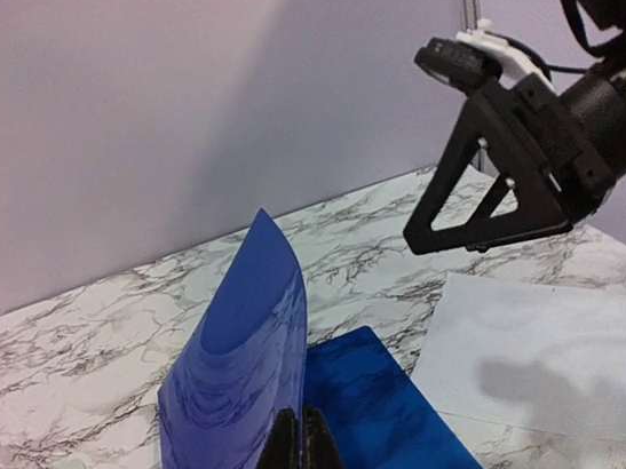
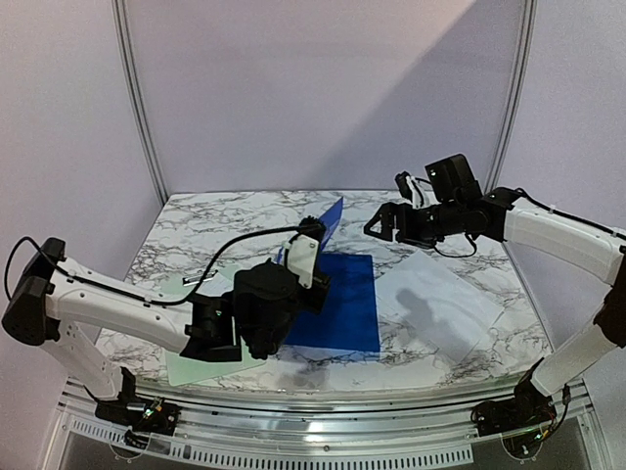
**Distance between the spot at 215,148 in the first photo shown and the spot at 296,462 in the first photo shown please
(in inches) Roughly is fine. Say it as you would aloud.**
twenty-three inches

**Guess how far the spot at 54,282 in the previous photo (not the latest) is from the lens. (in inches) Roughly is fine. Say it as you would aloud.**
twenty-three inches

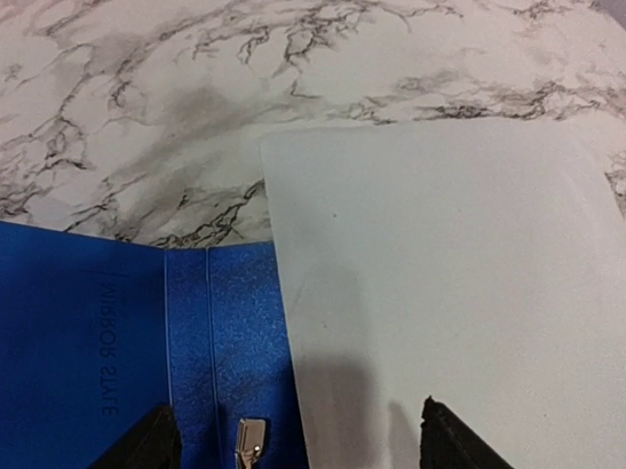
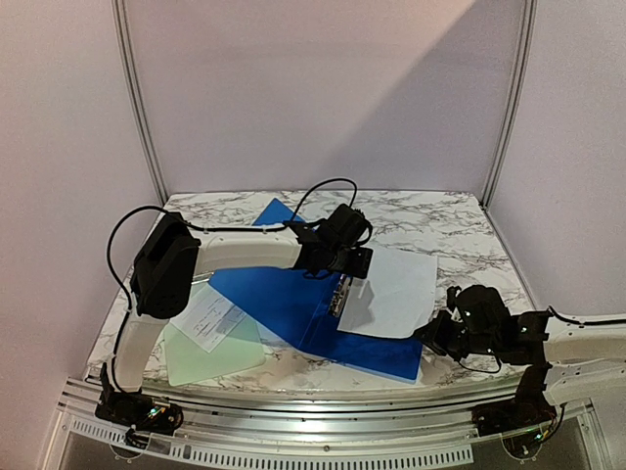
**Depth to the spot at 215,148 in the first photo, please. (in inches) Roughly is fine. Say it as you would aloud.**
twenty-four inches

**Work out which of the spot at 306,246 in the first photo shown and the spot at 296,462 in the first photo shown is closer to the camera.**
the spot at 296,462 in the first photo shown

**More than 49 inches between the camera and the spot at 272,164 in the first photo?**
no

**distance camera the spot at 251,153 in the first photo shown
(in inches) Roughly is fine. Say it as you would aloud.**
twenty-five inches

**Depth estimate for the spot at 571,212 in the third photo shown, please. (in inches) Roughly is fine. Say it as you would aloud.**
eight inches

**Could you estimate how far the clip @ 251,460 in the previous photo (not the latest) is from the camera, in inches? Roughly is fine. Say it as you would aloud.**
five inches

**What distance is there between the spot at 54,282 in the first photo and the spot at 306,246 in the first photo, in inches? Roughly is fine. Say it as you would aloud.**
eighteen inches

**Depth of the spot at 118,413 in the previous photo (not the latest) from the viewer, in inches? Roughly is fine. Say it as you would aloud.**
five inches

